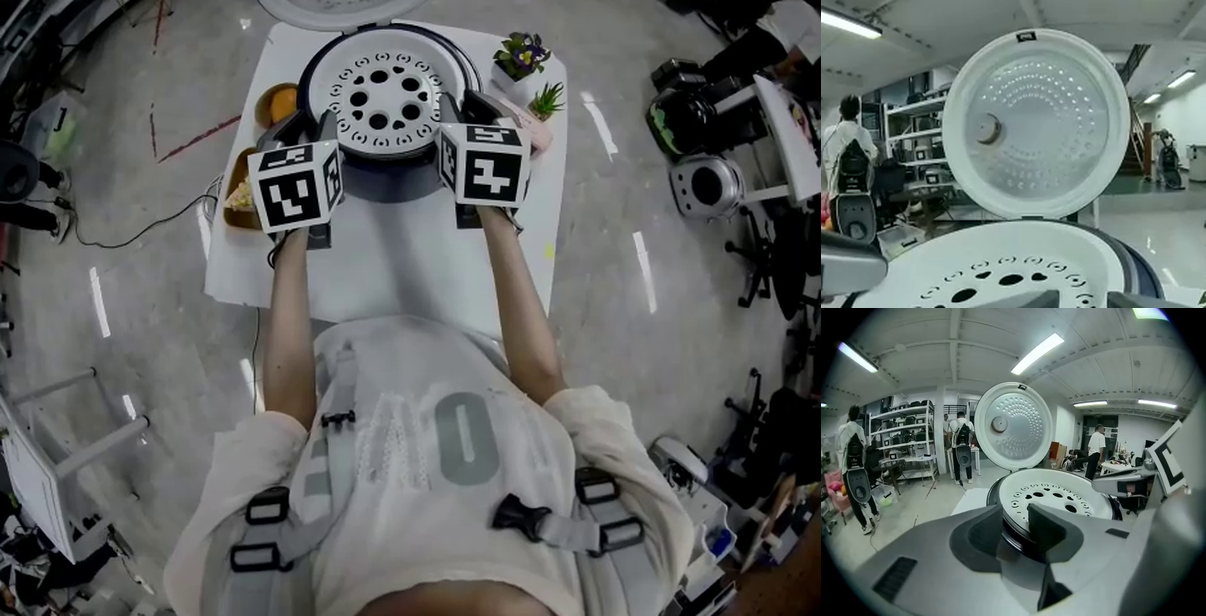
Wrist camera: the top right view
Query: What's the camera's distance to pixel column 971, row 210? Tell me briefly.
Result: Roughly 3.19 metres from the viewpoint.
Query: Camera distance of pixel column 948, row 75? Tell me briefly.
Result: It's roughly 4.98 metres from the lens.
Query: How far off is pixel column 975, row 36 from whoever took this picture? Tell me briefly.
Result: That's 3.33 metres.
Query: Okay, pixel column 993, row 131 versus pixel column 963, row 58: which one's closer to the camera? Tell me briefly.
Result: pixel column 993, row 131
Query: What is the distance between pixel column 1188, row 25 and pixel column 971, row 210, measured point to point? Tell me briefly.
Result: 3.97 metres
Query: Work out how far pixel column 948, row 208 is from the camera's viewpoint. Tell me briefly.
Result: Roughly 3.25 metres.
